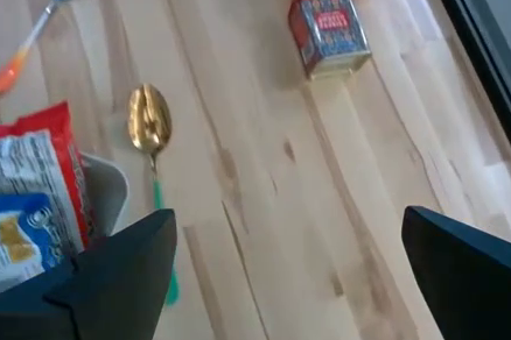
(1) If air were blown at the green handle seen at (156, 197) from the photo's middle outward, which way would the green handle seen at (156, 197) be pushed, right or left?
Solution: left
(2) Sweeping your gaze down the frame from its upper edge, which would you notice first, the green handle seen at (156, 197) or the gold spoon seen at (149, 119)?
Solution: the gold spoon
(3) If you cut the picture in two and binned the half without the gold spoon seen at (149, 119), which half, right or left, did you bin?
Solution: right
